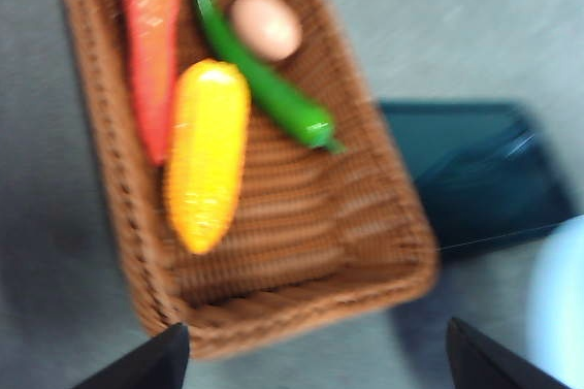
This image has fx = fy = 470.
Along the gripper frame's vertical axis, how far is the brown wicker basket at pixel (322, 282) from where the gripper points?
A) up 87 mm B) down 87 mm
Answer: B) down 87 mm
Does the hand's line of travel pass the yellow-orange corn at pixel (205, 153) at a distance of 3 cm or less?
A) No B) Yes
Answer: A) No
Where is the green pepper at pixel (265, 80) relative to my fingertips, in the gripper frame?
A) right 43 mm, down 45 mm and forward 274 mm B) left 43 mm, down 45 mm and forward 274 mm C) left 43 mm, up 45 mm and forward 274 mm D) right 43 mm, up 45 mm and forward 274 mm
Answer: C) left 43 mm, up 45 mm and forward 274 mm
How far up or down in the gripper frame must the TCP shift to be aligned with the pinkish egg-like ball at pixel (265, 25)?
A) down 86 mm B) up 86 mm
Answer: B) up 86 mm
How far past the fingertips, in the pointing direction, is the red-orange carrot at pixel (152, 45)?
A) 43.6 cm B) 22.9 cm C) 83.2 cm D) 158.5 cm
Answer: B) 22.9 cm
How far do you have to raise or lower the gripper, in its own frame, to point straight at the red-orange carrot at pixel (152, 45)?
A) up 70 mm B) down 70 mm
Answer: A) up 70 mm
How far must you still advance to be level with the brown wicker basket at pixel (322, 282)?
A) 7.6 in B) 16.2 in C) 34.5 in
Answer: A) 7.6 in
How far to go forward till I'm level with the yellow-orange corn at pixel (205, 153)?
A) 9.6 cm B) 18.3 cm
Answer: B) 18.3 cm
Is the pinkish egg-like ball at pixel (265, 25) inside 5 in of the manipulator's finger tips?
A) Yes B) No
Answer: B) No
